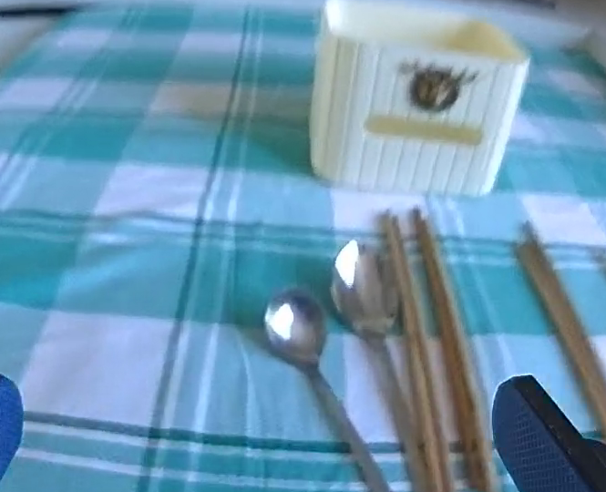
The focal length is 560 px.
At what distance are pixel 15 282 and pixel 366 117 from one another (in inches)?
10.96

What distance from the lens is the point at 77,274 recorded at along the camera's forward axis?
1.124 feet

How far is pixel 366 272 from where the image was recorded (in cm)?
34.6

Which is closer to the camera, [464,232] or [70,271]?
[70,271]

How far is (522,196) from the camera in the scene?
0.479 metres

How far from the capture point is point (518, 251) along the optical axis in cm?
41.4

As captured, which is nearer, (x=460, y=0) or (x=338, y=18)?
(x=338, y=18)

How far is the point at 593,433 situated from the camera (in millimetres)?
286

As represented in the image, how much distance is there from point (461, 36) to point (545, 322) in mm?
280

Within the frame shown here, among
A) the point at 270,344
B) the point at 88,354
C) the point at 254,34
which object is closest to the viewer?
the point at 88,354

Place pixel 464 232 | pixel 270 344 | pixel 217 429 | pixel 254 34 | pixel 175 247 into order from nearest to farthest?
pixel 217 429, pixel 270 344, pixel 175 247, pixel 464 232, pixel 254 34

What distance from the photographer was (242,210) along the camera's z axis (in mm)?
417

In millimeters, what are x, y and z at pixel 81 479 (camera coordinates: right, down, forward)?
(-103, 113, 236)

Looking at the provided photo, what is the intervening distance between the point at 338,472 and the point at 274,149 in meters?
0.305

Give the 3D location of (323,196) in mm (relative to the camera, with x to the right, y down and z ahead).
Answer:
(16, -39, 444)

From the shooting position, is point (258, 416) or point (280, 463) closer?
point (280, 463)

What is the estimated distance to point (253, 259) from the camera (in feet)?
1.238

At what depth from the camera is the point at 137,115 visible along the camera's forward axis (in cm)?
52.1

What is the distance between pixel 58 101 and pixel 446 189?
39.2 cm

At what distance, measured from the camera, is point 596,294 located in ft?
1.259

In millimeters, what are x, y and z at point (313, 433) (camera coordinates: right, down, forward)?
(6, 96, 277)

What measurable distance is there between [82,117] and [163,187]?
15.3cm

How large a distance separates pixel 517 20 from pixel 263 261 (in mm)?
689
